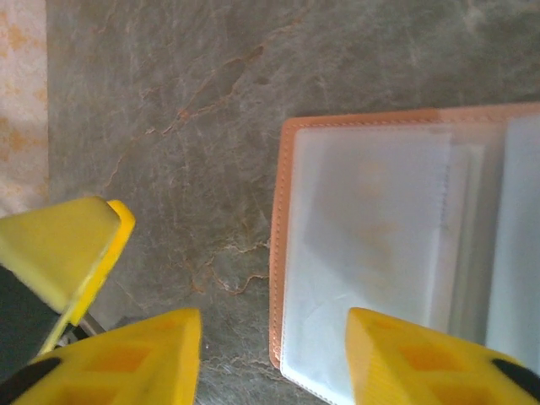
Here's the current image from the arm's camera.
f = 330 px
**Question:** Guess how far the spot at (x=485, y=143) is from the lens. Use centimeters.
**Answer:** 8.7cm, roughly.

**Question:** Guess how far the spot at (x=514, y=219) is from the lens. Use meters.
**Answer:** 0.077m.

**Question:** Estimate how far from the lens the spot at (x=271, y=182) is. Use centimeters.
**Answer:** It's roughly 14.6cm from the lens.

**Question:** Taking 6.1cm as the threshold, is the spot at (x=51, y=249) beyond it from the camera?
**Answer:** yes

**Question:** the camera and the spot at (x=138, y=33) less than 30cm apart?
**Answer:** yes

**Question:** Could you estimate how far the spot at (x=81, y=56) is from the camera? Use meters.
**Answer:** About 0.320m.

